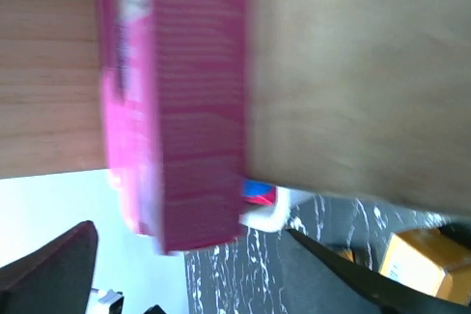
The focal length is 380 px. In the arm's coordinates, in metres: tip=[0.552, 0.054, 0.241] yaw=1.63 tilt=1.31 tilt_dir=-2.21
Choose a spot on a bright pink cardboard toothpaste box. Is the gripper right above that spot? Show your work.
Bright pink cardboard toothpaste box: pixel (171, 3)
Going straight down, the gripper lands at: (223, 228)
Error right in the image ≈ 0.023 m (measured in the arm's xy plane; from this camera angle, the point appears left of the landing spot)
Error up in the image ≈ 0.078 m
Image right, in the arm's axes = (cos(yaw), sin(yaw)) = (cos(1.63), sin(1.63)) = (-0.059, 0.998)
Image up, in the arm's axes = (-sin(yaw), cos(yaw)) = (-0.998, -0.059)
Move = error right × image right + error up × image up = 0.023 × (-0.059, 0.998) + 0.078 × (-0.998, -0.059) = (-0.079, 0.018) m
New position = tip + move = (0.552, 0.054) + (-0.079, 0.018) = (0.473, 0.072) m
Distance to move = √((-0.079)² + 0.018²) = 0.081 m
Lined up (within 0.02 m)? 0.081 ≥ 0.02, so no
